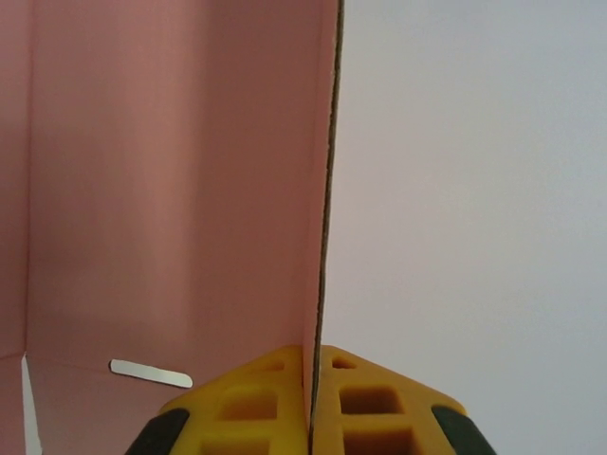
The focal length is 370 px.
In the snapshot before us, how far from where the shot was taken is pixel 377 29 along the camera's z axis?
287mm

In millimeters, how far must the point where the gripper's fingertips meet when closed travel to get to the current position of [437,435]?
42

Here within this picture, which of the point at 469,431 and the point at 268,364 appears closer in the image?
the point at 469,431

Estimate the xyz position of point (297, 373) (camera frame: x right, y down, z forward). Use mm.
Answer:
(-2, 31, 77)

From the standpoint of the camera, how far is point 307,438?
0.188 ft

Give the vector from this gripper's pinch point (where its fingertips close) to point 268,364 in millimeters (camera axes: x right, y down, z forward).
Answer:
(-9, -5, -12)

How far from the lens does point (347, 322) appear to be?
0.296 m

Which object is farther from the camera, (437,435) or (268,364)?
(268,364)

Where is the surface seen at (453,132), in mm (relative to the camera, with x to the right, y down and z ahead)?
(112, -72, 279)

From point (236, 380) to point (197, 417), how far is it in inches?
0.50

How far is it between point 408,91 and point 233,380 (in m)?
0.266

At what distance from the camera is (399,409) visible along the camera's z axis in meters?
0.065

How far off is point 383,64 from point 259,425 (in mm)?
284

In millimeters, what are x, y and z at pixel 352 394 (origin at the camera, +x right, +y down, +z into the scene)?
(9, 33, 72)

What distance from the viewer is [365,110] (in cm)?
28.8

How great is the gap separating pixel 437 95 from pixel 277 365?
0.855 feet

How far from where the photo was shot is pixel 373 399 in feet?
0.238

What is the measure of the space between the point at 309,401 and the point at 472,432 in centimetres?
2.6

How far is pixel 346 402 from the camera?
7.2cm

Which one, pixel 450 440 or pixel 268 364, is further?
pixel 268 364

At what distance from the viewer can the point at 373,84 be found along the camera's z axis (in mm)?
287

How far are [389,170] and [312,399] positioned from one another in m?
0.243

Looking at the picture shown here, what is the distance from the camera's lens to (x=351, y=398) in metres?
0.072
